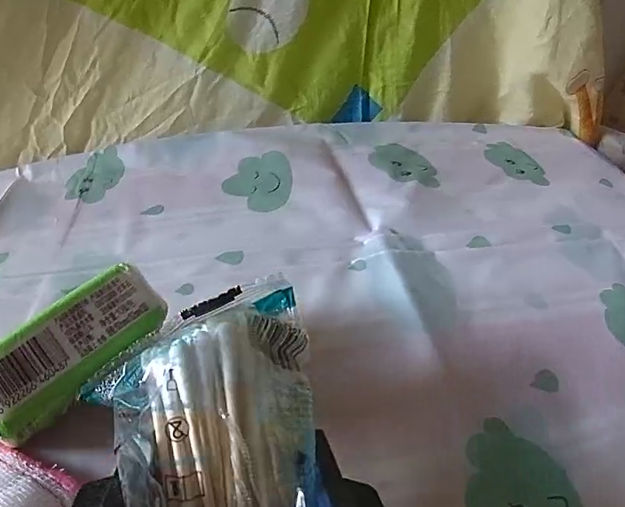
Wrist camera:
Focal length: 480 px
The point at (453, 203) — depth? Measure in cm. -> ~27.6 cm.
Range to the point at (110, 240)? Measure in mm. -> ~248 mm.
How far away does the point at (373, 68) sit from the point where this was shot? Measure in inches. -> ~14.1 in.
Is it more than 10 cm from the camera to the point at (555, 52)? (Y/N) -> Y.
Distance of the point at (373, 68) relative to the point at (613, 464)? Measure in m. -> ~0.315 m.
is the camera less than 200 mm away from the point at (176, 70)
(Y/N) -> N.
